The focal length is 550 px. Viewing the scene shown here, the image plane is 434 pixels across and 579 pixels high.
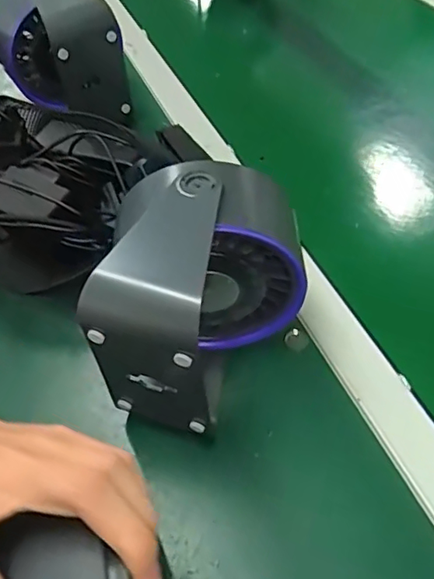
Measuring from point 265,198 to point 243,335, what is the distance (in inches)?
4.50

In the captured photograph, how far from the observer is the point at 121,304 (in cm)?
31.9

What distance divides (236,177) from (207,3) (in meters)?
0.79

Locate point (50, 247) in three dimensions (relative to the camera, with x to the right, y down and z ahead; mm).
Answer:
(-164, -41, 534)

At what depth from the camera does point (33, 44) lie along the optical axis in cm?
60.0

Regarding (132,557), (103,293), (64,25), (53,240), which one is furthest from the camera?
(64,25)

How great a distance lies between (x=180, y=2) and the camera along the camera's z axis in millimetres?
1555

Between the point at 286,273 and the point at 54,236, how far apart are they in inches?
10.13

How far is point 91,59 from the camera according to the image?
63.4 cm

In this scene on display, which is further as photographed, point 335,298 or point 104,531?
point 335,298

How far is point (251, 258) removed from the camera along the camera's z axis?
1.256 feet

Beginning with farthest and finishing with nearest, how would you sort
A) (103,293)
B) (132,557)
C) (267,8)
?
1. (267,8)
2. (103,293)
3. (132,557)

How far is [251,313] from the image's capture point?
423 millimetres

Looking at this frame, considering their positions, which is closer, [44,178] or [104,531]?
[104,531]

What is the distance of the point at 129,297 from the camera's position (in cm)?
31.8

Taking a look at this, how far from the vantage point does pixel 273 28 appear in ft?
3.01

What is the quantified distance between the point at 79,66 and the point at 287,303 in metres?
0.42

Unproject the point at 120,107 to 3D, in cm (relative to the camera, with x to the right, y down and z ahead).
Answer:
(-11.3, -21.4, 63.4)

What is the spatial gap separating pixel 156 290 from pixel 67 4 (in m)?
0.48

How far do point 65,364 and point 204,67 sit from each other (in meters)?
1.25

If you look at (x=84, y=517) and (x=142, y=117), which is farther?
(x=142, y=117)

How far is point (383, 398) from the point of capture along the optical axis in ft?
1.41

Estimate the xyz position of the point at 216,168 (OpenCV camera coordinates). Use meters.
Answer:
(0.000, -0.084, 0.376)
